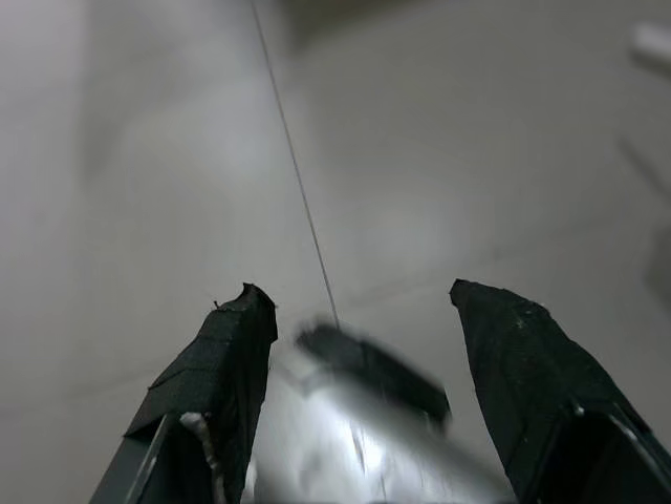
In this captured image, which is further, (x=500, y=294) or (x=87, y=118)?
(x=87, y=118)

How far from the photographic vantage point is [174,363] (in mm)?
74

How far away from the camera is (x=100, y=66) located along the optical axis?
82.6 cm

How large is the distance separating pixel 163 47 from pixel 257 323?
878 mm

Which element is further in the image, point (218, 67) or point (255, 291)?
point (218, 67)

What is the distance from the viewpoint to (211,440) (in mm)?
66

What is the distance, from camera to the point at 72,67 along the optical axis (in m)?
0.844

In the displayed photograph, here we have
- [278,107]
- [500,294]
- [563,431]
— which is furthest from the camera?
[278,107]

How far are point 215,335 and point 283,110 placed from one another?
0.658 meters

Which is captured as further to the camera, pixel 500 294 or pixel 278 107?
pixel 278 107

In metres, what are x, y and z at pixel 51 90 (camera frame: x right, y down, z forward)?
(-0.563, -0.321, 0.837)

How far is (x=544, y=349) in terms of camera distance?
2.83 inches

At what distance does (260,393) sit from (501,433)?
0.161 feet

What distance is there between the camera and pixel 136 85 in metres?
0.790

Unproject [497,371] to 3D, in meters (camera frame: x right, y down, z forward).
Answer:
(0.031, 0.022, 0.082)

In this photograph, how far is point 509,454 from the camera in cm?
7.7

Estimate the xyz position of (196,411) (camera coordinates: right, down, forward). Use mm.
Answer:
(-21, 23, 64)

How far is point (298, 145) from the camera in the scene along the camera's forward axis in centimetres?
63.7

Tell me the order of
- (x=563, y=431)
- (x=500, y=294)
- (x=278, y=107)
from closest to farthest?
1. (x=563, y=431)
2. (x=500, y=294)
3. (x=278, y=107)

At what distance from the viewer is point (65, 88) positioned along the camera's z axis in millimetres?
830

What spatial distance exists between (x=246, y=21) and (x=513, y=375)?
865mm

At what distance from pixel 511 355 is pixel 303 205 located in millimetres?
519
